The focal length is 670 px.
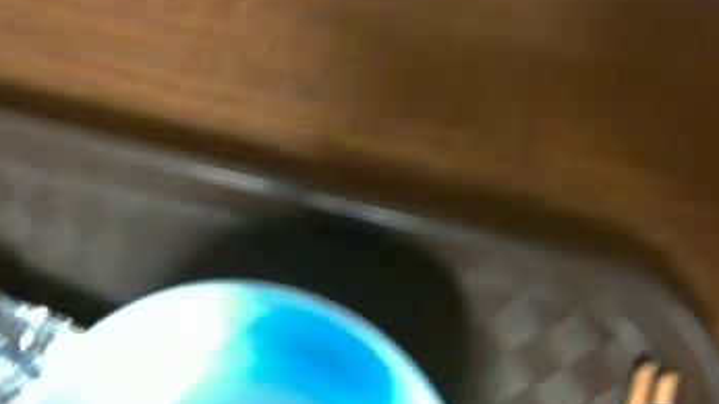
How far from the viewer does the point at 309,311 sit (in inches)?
6.69

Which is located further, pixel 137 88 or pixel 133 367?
pixel 137 88

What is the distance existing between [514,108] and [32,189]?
163mm

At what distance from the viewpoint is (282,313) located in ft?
0.56

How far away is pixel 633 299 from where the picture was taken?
216 millimetres

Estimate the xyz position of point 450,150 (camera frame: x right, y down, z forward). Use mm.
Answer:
(29, -17, 224)

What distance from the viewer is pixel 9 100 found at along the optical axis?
0.22 metres

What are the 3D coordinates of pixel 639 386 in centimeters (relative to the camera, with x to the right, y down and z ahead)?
(8.5, 5.7, 21.4)

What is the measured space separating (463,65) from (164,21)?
0.335 ft

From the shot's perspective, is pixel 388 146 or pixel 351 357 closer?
pixel 351 357

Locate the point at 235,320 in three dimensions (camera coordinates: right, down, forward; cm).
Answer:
(-3.3, 3.1, 17.5)

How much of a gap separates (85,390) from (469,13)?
0.17 metres

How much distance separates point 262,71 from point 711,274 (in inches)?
6.22

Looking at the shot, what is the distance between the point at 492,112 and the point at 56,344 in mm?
158

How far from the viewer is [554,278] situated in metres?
0.22

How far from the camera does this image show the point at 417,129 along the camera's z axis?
0.23 m

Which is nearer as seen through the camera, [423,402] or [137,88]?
[423,402]

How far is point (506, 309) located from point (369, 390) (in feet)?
0.21

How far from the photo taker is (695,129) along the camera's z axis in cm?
22.7

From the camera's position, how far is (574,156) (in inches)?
8.86

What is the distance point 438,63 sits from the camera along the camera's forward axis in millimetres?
228
